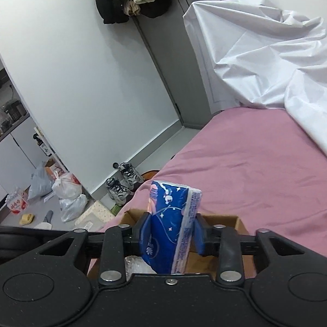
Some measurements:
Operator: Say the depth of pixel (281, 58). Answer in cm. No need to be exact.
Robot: ~49 cm
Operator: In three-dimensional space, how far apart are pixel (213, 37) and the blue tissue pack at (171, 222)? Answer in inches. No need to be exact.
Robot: ~23 in
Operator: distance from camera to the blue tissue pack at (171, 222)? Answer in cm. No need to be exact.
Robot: ~12 cm
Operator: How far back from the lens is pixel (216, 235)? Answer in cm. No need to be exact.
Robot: ~9 cm
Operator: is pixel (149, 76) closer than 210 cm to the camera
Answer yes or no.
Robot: yes
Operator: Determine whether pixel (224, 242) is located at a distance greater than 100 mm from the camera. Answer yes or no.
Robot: no
